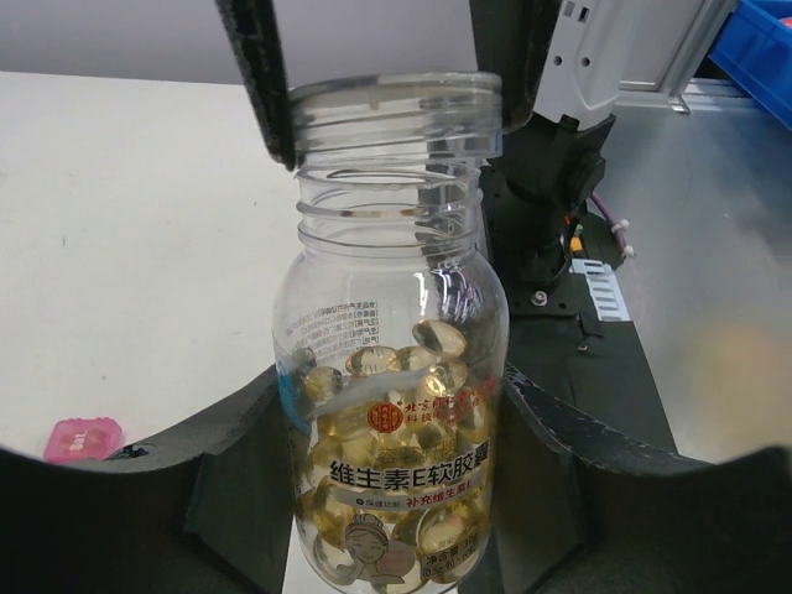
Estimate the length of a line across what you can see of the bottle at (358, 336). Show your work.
Physical span ~ 5.0 cm
Endpoints: (274, 339), (506, 331)
Apparent span = sqrt((506 - 274)**2 + (339 - 331)**2) = 232 px
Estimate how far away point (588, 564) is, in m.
0.07
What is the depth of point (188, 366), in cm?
35.4
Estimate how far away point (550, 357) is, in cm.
38.3
